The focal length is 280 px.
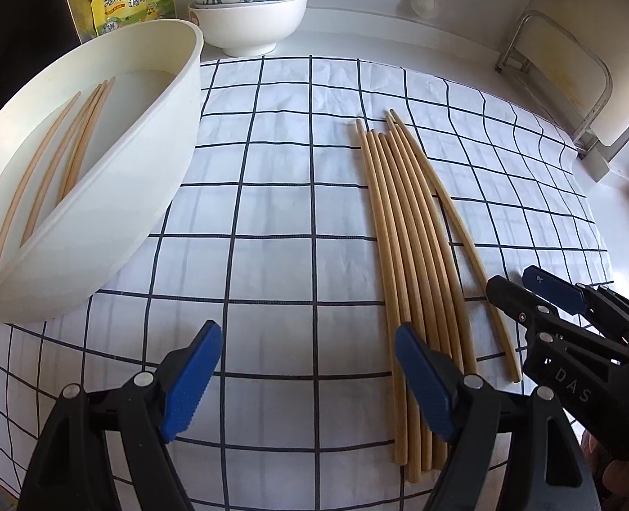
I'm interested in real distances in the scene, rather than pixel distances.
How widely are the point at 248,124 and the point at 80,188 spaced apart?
15.4 cm

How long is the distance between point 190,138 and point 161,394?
143mm

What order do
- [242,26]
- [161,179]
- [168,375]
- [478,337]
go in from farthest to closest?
[242,26], [478,337], [161,179], [168,375]

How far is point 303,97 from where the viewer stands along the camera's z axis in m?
0.21

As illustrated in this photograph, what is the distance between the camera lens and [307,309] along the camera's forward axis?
0.14m

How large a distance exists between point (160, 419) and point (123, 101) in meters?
0.25

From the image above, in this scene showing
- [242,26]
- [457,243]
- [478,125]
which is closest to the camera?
[457,243]

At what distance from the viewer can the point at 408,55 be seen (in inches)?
11.90

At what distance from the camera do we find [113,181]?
0.09m

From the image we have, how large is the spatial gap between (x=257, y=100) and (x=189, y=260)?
15.3 centimetres

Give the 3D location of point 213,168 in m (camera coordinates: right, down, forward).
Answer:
(-0.070, -0.061, 0.178)

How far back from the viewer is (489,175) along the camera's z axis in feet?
0.68

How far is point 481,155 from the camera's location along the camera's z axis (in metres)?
0.22

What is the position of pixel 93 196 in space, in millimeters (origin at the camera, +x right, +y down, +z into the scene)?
(-86, -23, 80)

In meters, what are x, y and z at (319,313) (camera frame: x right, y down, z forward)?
(0.003, 0.031, 0.144)

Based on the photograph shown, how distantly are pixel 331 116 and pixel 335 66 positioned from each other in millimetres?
71

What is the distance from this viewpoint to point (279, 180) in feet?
0.58

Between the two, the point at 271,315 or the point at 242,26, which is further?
the point at 242,26

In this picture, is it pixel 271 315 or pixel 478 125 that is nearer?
pixel 271 315

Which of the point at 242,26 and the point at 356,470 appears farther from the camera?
the point at 242,26

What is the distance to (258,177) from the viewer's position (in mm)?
177

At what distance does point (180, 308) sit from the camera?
0.450 feet

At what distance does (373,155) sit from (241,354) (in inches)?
6.26
